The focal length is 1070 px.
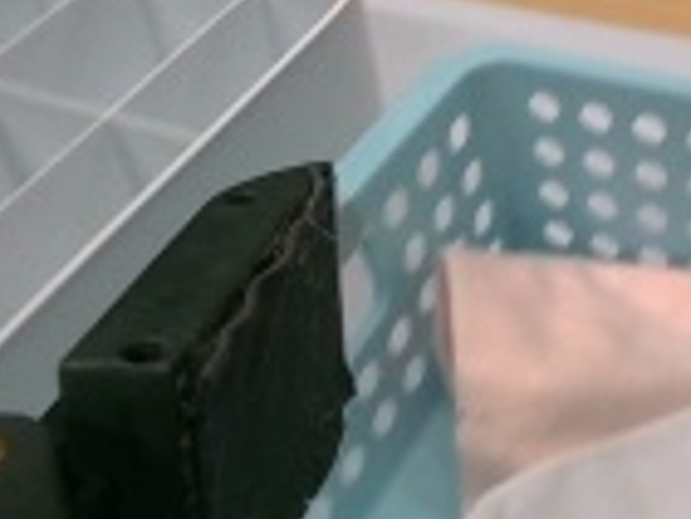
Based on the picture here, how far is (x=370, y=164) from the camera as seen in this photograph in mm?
258

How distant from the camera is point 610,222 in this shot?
29.3 cm

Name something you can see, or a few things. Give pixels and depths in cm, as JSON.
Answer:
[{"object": "pink cloth", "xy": [590, 335], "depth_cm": 26.7}]

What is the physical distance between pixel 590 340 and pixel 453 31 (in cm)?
20.4

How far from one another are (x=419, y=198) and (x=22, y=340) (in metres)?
0.094

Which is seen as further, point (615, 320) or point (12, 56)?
point (12, 56)

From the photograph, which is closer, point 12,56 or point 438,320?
point 438,320

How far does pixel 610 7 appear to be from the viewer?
454mm

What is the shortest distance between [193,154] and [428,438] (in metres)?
0.097

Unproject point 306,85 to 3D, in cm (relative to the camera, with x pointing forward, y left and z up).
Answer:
(31.4, 1.0, 5.0)

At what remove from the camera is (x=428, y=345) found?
0.950 feet

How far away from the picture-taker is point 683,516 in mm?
250

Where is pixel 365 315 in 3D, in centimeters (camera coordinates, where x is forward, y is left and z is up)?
(26.5, -0.6, -1.3)

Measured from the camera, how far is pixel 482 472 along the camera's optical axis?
256 mm

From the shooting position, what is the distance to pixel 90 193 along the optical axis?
0.345 meters

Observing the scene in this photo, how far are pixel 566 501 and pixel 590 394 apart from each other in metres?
0.026

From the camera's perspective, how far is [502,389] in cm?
25.6
